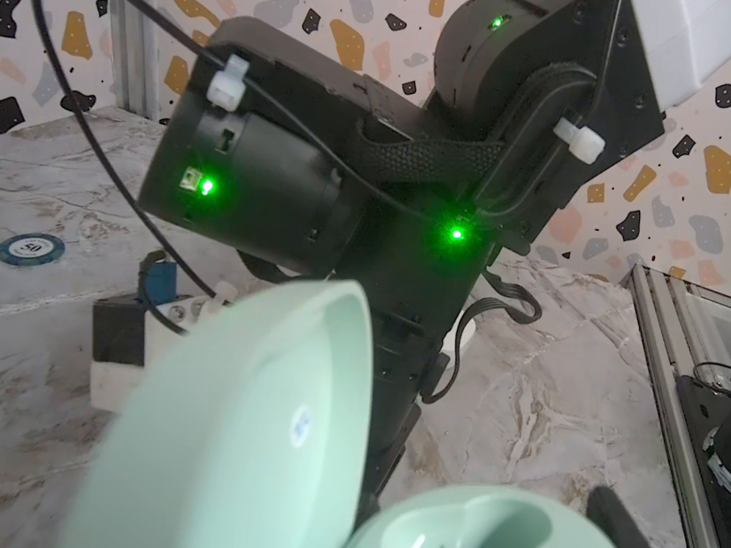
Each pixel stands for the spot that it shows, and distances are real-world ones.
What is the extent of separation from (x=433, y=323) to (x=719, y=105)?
0.549 meters

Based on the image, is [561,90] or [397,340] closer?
[561,90]

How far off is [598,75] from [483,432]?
28.4 centimetres

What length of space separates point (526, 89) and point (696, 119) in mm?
530

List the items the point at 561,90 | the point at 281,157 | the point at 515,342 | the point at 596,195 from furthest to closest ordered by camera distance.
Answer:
the point at 596,195 > the point at 515,342 > the point at 281,157 > the point at 561,90

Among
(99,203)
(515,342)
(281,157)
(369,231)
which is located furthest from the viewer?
(99,203)

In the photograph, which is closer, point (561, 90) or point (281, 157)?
point (561, 90)

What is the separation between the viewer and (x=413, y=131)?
0.558 ft

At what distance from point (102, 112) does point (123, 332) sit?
538mm

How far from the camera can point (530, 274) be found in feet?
1.830

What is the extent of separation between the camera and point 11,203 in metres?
0.515

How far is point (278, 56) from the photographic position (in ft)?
0.510

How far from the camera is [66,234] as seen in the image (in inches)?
19.31

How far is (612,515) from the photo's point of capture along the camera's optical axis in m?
0.081

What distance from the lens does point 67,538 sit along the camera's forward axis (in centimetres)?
6.2

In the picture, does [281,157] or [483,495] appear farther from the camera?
[281,157]

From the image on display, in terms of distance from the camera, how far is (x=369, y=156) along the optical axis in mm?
167

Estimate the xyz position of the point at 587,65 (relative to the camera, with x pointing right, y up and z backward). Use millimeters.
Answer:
(72, 64, -147)

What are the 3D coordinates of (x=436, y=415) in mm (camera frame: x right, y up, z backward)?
(57, -99, -376)

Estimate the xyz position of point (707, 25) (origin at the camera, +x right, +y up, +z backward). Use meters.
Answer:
(0.116, 0.079, -0.142)

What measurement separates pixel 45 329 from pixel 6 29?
1.232ft

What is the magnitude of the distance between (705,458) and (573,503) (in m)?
0.135

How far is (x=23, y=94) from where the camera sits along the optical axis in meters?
0.646
